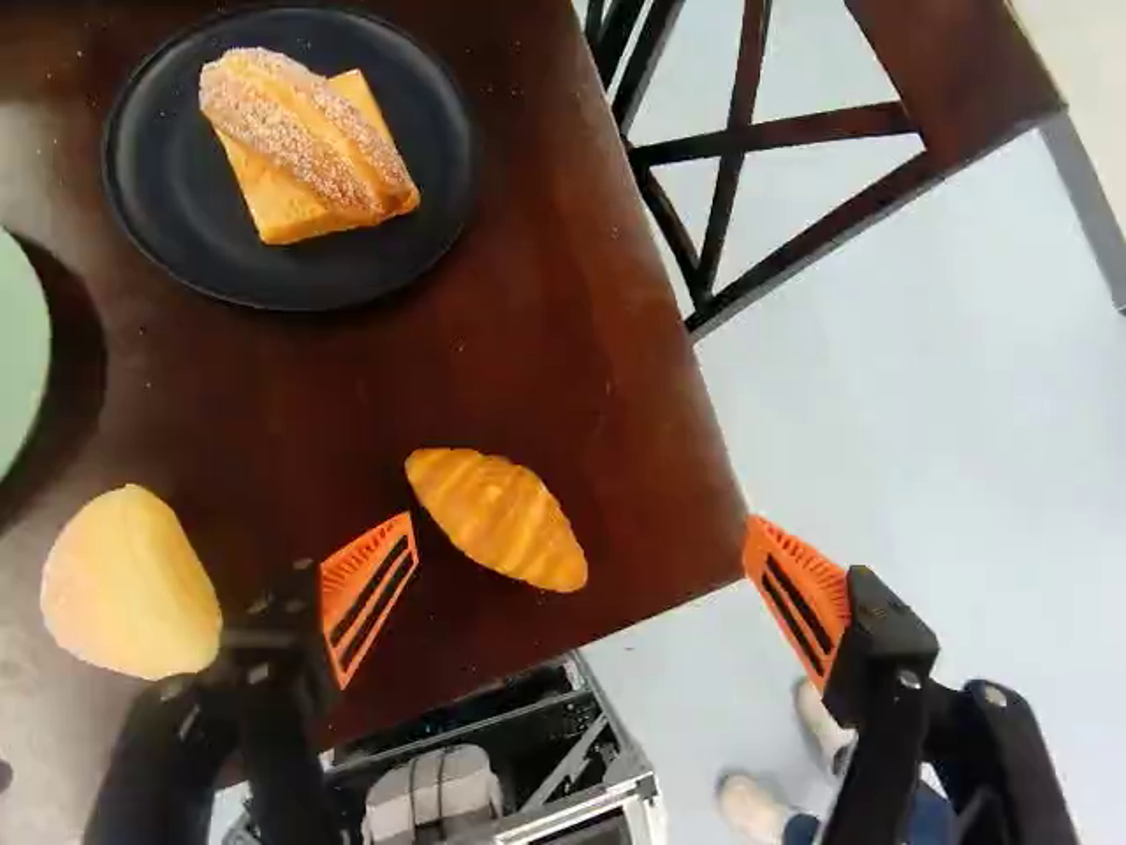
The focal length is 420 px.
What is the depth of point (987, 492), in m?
1.337
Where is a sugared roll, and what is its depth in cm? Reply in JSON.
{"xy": [301, 122], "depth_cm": 23.5}
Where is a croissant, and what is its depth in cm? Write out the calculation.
Location: (495, 518)
Endpoints: (406, 473), (583, 552)
Span in pixels = √((583 − 406)² + (552 − 473)²) = 194 px
Physical span ≈ 12.8 cm
Distance from the camera = focal length × physical span ÷ span in pixels = 420 × 12.8 ÷ 194 = 27.7 cm
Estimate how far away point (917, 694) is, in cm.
9.9
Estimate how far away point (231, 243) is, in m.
0.286
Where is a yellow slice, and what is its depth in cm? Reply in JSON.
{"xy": [291, 213], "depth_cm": 28.2}
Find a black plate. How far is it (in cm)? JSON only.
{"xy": [176, 227], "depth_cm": 27.6}
